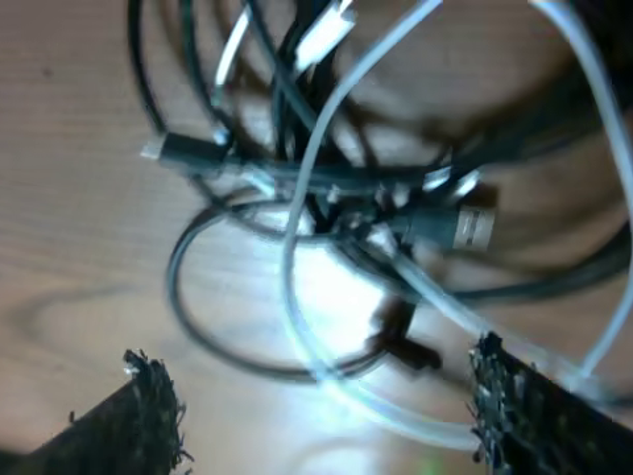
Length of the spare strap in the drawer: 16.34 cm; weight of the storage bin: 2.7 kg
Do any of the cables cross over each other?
Yes, the cables overlap and cross in several places.
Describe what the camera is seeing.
A tangle of black and white cables with several connectors lies on a brown wood-grain surface. A bright light reflects off the surface near the middle, and two dark, rough-edged gripper fingers reach in from the bottom corners. The picture is somewhat blurry.
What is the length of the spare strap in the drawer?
The spare strap is 16.34 cm long.
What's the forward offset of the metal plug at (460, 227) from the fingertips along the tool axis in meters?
0.064 m.
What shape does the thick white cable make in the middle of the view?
It bends into a big, rounded loop.
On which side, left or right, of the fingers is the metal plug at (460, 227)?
Right.
